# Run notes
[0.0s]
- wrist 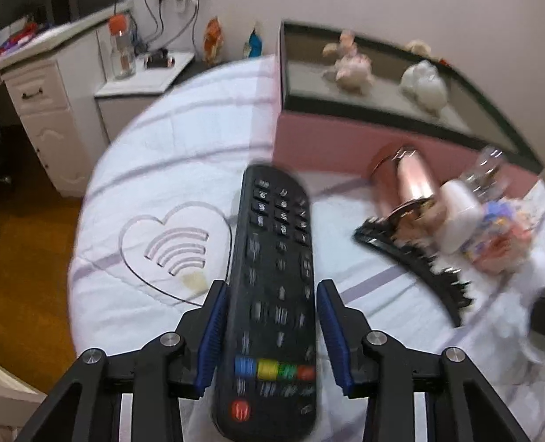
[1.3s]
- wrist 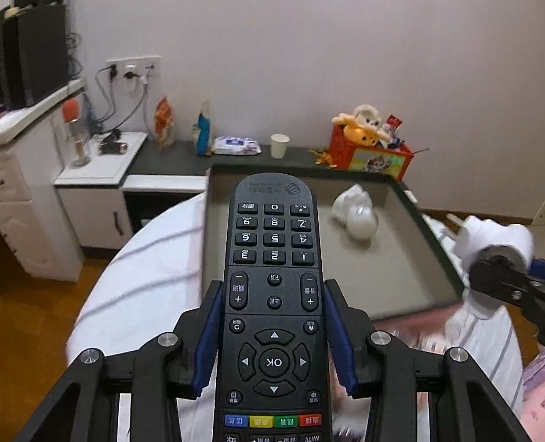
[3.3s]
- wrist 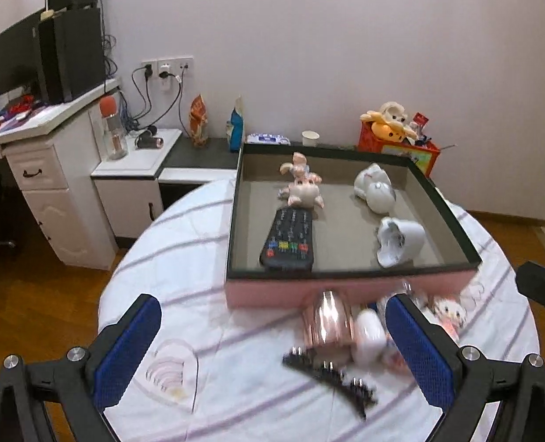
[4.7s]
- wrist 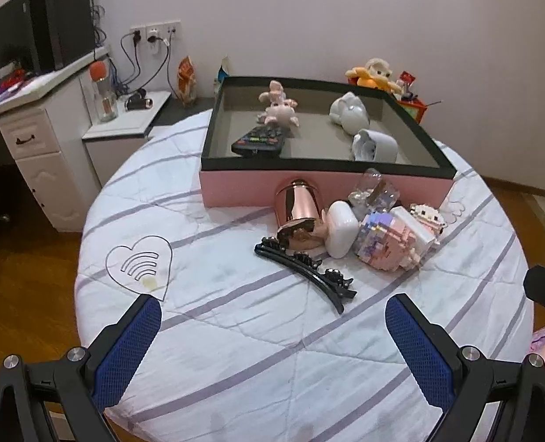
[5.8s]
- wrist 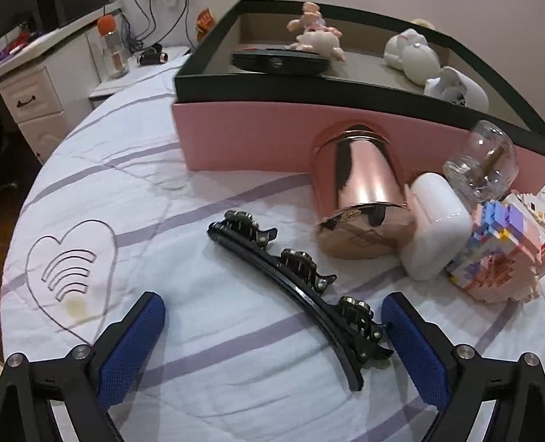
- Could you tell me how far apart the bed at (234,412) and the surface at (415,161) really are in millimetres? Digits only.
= 153
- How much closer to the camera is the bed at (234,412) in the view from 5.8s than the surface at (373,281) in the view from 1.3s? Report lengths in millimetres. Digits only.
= 225
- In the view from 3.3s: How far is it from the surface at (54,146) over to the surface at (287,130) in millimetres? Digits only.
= 980
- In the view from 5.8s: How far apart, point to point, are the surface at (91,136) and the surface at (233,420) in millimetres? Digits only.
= 206
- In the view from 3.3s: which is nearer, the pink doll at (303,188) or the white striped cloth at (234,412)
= white striped cloth
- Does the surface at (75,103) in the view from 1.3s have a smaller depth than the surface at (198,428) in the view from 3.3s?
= No.
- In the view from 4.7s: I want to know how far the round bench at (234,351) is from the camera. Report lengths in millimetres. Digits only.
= 175
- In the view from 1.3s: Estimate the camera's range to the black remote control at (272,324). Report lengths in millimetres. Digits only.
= 101
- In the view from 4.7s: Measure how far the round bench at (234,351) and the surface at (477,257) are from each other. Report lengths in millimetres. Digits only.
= 277
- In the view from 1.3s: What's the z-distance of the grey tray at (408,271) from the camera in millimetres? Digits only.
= 326
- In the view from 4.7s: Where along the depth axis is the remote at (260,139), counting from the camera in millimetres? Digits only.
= 247
